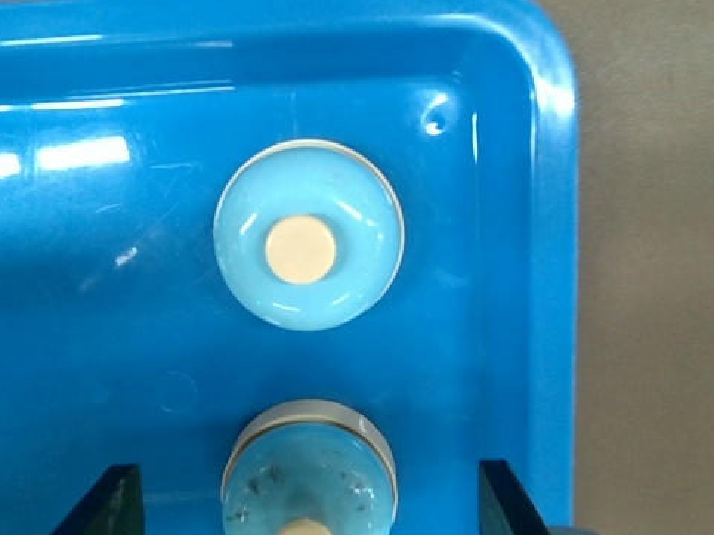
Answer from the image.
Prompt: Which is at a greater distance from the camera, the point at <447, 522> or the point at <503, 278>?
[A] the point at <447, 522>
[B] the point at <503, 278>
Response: A

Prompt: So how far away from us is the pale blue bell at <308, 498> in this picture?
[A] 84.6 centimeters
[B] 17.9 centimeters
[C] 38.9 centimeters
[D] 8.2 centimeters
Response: B

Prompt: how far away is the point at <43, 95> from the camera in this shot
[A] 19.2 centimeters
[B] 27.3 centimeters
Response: A

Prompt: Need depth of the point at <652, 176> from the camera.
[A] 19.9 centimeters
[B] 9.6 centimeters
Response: A

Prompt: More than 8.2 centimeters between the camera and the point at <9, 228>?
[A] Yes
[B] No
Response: A

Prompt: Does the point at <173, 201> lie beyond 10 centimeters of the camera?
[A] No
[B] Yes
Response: B

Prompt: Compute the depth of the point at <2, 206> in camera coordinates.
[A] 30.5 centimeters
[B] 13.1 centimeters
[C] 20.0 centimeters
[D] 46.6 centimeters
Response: C

